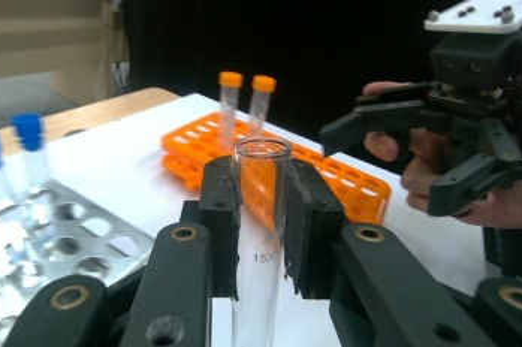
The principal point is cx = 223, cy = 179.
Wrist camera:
1. Hey, could you tell me where the orange-capped tube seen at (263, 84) sits relative to the gripper camera? Give me x, y, z in cm, with the axes defined as x right, y down, z forward.
(4.2, -9.7, 33.2)
